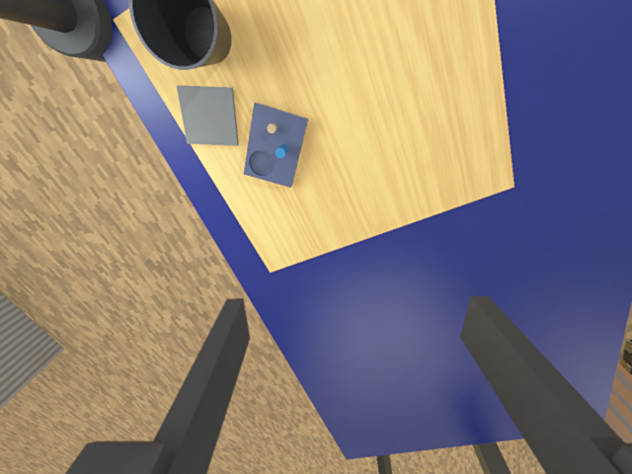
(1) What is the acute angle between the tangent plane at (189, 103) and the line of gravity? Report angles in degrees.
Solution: 90
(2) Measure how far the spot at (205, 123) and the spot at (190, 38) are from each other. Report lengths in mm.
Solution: 97
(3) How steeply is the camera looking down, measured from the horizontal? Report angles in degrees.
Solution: 62
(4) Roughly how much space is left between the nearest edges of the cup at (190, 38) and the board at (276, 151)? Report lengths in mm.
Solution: 58
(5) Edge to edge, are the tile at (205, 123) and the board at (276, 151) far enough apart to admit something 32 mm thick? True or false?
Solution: false
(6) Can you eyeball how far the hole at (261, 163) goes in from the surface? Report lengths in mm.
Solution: 7
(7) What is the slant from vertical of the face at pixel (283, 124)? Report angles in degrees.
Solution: 90
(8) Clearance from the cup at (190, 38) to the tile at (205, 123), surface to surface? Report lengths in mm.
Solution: 24
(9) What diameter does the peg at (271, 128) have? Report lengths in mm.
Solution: 11
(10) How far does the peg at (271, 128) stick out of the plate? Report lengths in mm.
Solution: 14
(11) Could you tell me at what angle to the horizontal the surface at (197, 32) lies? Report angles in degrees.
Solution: 0
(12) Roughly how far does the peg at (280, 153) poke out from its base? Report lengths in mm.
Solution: 32
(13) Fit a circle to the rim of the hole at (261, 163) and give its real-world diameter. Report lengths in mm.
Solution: 36
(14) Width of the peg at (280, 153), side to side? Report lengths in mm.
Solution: 13
